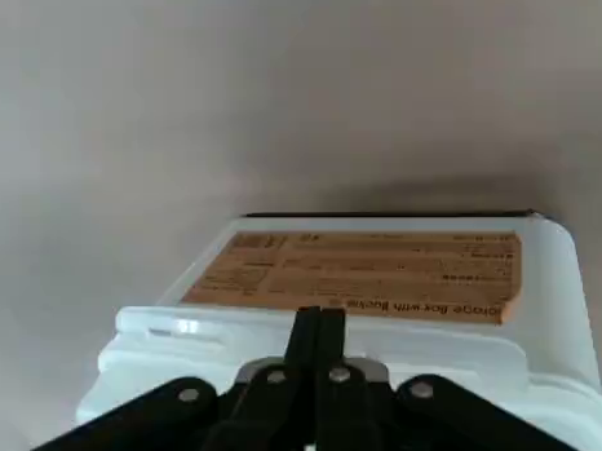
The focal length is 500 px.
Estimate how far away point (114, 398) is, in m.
0.206
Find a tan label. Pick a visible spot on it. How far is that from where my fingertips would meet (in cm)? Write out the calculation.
Where the fingertips would meet: at (324, 328), depth ≈ 15.6 cm
Tan label: at (455, 277), depth ≈ 21.9 cm
Ahead = object depth - fingertip depth = 21.9 - 15.6 = 6.3 cm
Right of the fingertips ≈ 5.4 cm
Down from the fingertips ≈ 0.0 cm
Distance = sqrt(ahead^2 + right^2 + down^2) = sqrt(6.3^2 + 5.4^2 + 0.0^2) = 8.3 cm
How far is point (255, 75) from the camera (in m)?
0.262
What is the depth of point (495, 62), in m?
0.223
